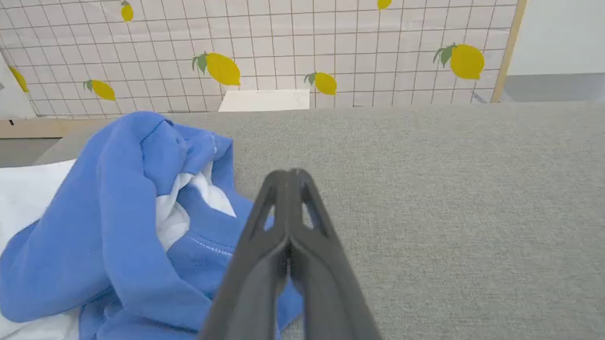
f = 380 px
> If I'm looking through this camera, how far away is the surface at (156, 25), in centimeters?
87.4
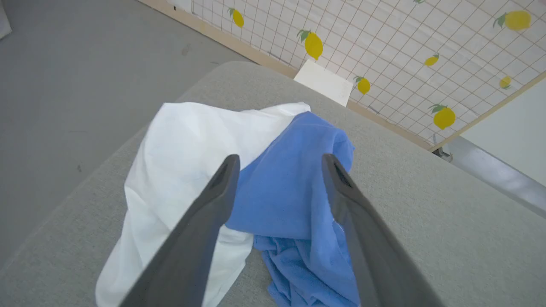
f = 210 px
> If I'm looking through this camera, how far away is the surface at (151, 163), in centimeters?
19.4
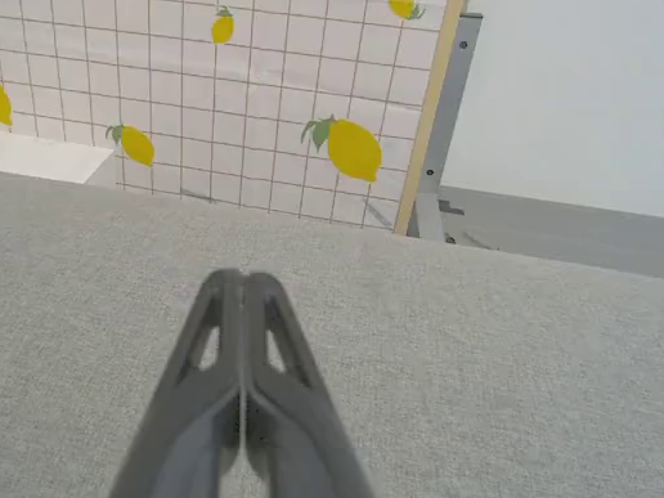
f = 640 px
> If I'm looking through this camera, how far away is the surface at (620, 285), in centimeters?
45.4
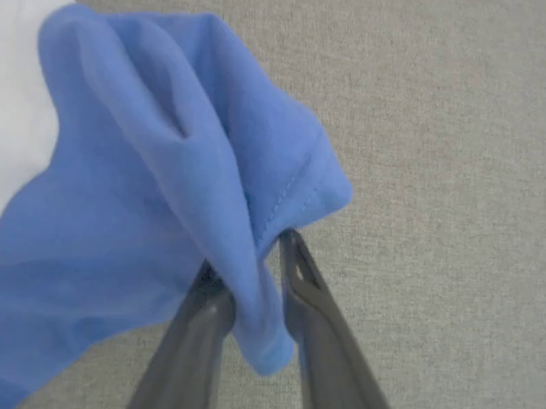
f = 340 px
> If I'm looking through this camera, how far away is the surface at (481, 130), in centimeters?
21.1
